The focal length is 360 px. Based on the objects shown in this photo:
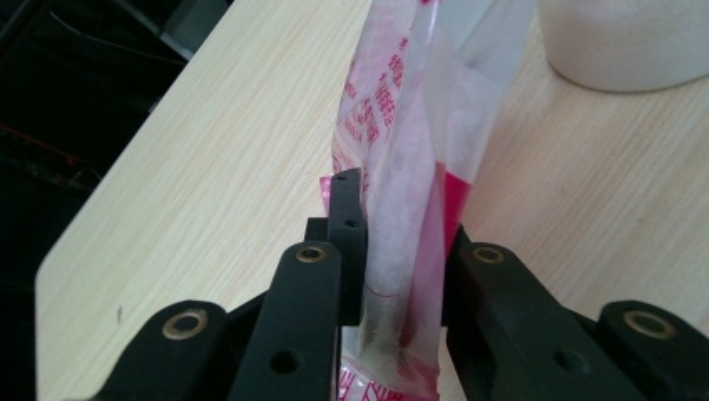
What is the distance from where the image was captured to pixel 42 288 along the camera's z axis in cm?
40.1

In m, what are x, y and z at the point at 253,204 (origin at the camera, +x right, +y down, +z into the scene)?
(-0.070, 0.003, 0.253)

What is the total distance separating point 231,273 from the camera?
23.6cm

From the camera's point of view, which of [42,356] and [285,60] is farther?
[42,356]

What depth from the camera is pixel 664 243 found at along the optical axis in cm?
12.2

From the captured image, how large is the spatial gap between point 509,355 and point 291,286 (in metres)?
0.038

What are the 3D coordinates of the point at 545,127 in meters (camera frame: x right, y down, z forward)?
(0.085, -0.032, 0.161)

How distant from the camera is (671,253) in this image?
4.72 inches

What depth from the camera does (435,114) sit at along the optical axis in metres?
0.065

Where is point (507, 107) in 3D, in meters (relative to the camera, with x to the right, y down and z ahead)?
(0.074, -0.045, 0.175)

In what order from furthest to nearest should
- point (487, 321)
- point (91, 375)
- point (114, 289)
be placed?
point (114, 289)
point (91, 375)
point (487, 321)

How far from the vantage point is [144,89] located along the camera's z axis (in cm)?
174.6

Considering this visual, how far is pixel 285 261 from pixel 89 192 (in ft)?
6.189

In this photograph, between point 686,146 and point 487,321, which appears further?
point 686,146

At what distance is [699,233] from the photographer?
0.388 ft

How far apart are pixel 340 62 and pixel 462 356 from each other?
235 millimetres

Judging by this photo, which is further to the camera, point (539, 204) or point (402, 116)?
point (539, 204)

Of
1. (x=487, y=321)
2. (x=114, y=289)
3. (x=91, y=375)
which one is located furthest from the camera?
(x=114, y=289)

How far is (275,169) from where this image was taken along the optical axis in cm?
25.6

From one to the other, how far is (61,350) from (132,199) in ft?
0.479

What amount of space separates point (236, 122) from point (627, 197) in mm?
278

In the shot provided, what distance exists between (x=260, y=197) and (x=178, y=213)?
0.326 ft

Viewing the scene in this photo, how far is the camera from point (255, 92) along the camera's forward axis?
31.6 cm
